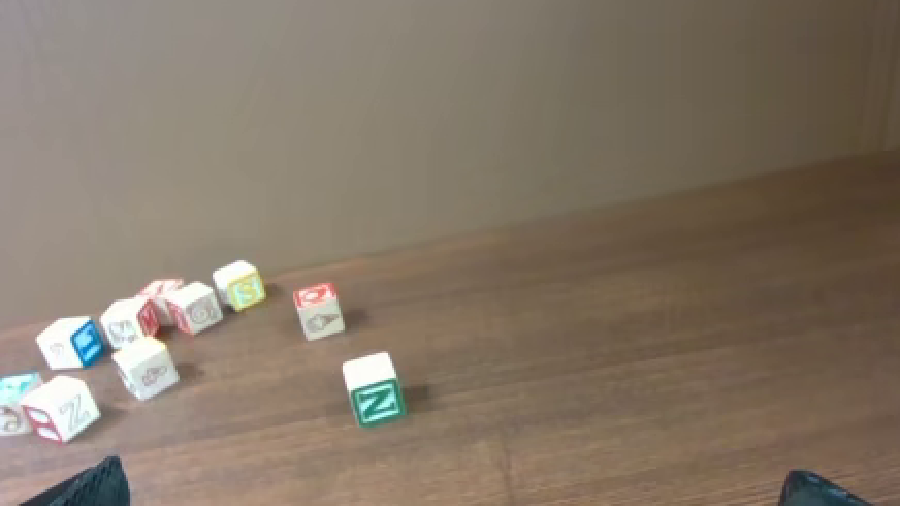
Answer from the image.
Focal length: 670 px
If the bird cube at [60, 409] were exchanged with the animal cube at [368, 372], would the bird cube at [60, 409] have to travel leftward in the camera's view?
No.
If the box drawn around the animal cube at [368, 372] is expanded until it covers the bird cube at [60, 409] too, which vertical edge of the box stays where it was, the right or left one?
Right.
